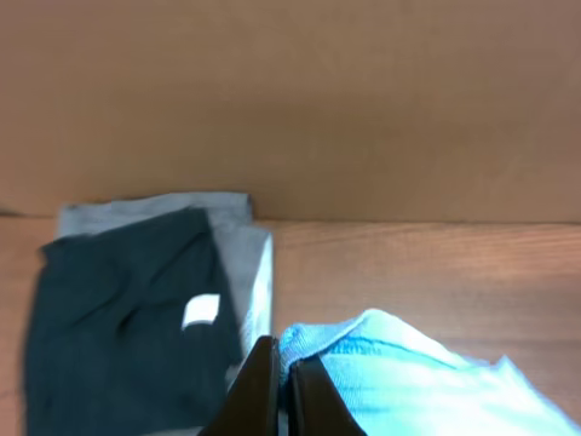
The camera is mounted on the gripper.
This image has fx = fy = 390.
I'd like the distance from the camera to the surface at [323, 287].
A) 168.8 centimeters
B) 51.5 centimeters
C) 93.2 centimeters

B

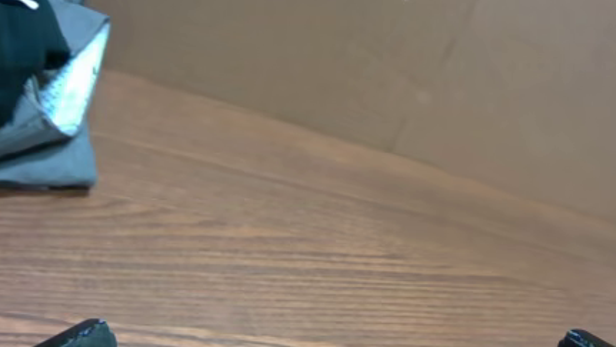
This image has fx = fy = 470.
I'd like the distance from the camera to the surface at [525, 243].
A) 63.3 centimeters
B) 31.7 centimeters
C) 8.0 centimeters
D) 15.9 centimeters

A

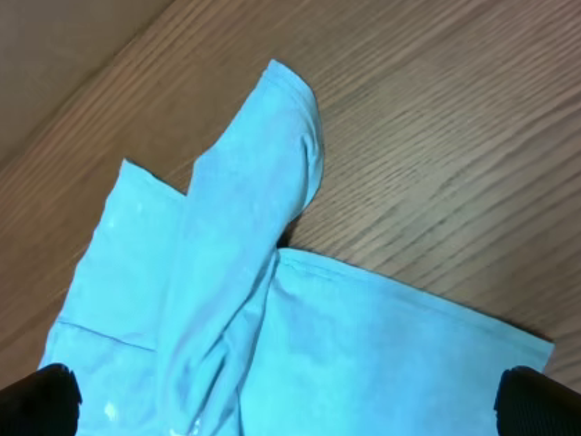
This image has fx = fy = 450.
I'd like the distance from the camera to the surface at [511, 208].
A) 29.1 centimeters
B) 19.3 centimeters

A

